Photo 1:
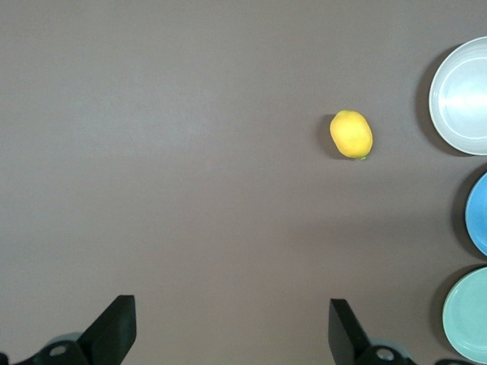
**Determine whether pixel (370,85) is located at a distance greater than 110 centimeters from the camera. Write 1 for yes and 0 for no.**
0

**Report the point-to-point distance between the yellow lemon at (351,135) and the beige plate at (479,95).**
They're about 24.9 centimeters apart.

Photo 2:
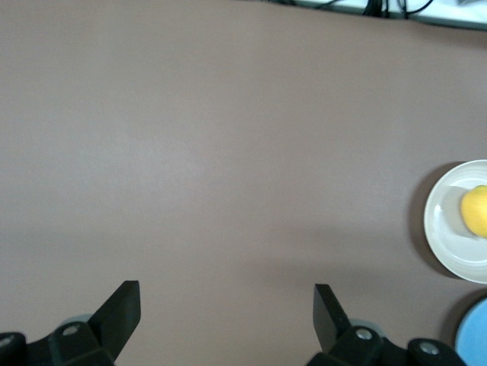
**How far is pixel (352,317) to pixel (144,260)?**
35.6 centimeters or so.

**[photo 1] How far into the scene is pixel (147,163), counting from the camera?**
61.9 centimeters from the camera.

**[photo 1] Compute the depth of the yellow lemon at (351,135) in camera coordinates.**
About 53.5 centimeters.

